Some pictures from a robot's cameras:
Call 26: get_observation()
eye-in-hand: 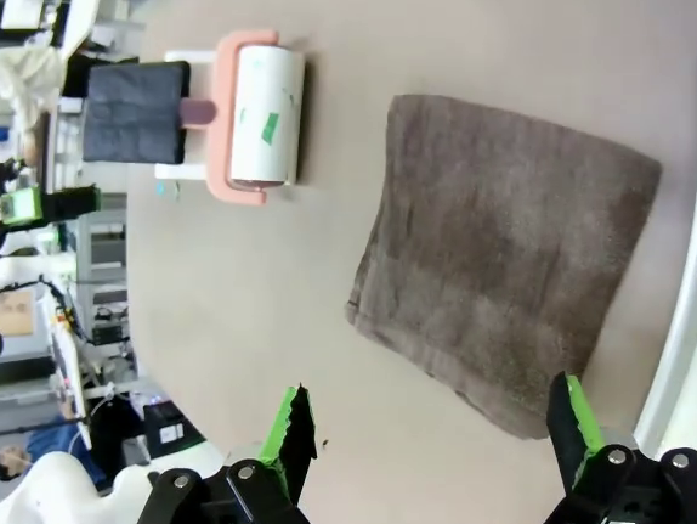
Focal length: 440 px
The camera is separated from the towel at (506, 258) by 22.2 centimeters.
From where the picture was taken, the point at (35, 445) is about 188.2 centimeters away.
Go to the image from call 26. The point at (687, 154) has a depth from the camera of 15.6 centimeters.
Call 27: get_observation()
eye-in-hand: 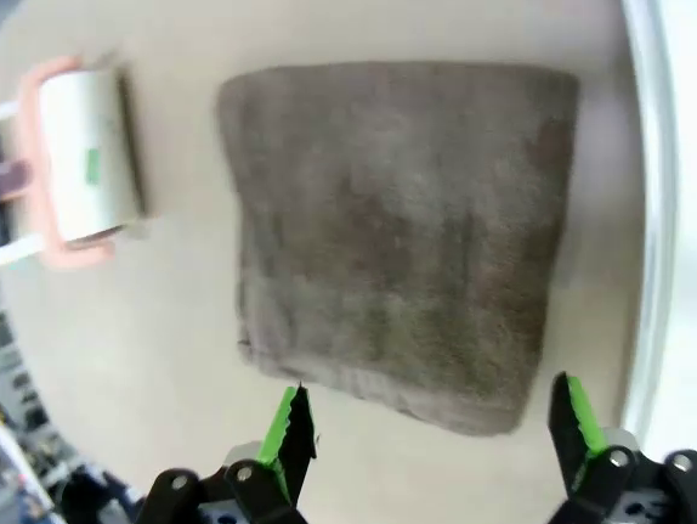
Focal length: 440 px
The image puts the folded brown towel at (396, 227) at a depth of 18.3 centimeters.
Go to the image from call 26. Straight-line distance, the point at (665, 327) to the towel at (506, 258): 9.1 centimeters.
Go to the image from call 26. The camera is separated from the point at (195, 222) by 49.1 centimeters.
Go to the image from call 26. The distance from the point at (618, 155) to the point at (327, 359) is 25.3 centimeters.
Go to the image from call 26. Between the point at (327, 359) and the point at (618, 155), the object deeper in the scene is the point at (327, 359).
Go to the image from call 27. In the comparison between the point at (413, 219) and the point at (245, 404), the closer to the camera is the point at (413, 219).
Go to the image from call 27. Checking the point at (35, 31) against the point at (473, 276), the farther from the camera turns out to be the point at (35, 31).
